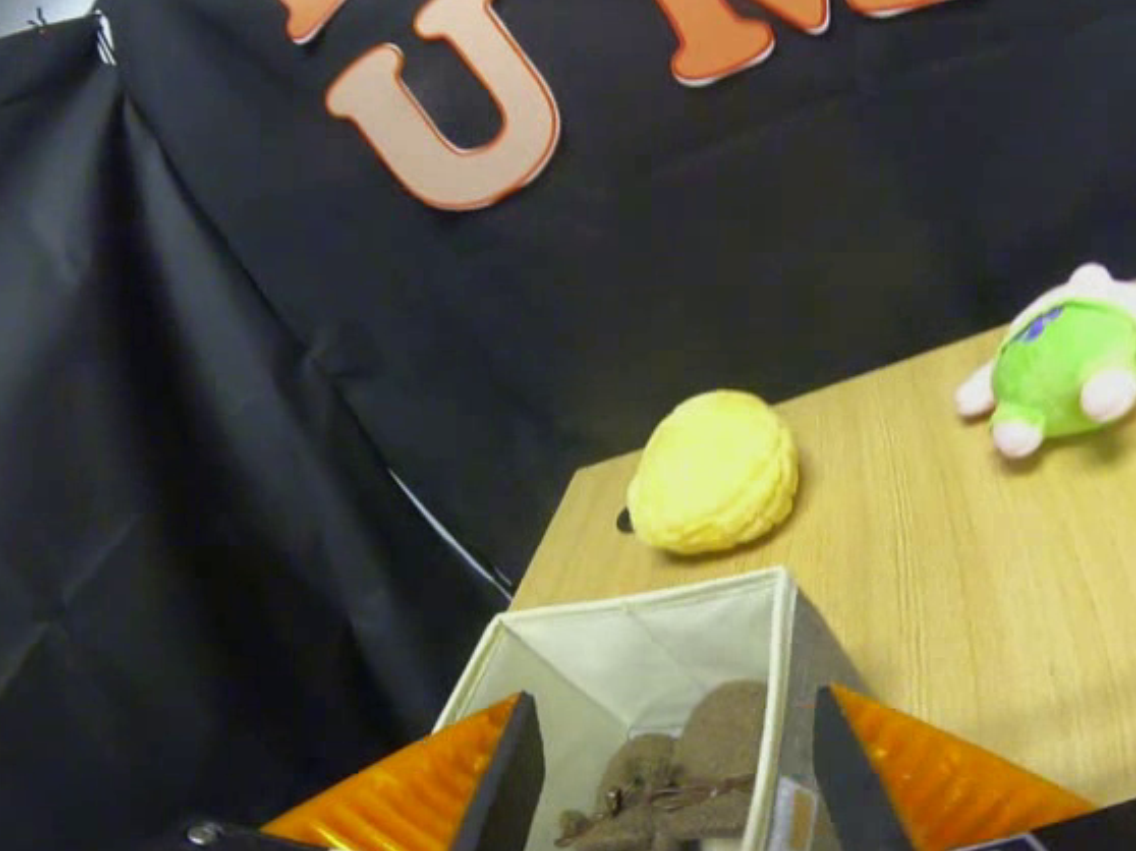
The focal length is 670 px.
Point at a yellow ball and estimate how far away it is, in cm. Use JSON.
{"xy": [715, 473], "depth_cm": 52.9}
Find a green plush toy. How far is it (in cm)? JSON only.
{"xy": [1075, 369], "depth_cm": 39.4}
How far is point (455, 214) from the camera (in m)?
0.788
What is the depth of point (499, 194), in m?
0.758
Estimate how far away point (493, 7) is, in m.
0.608
